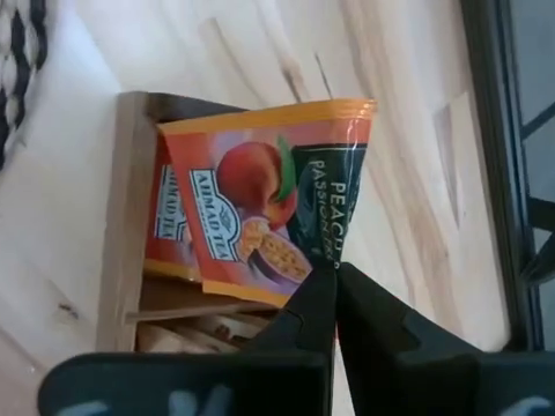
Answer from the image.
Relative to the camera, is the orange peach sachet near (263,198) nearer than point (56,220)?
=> Yep
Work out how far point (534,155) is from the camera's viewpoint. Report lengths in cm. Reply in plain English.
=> The camera sees point (534,155) at a depth of 186.0cm.
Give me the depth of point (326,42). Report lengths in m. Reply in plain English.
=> Point (326,42) appears at a camera distance of 0.210m.
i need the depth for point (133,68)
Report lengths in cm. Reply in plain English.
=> Point (133,68) is at a depth of 16.8cm.
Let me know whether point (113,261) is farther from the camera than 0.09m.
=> Yep
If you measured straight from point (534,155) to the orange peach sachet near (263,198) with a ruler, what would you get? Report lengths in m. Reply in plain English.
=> Going straight from point (534,155) to the orange peach sachet near (263,198) covers 2.211m.
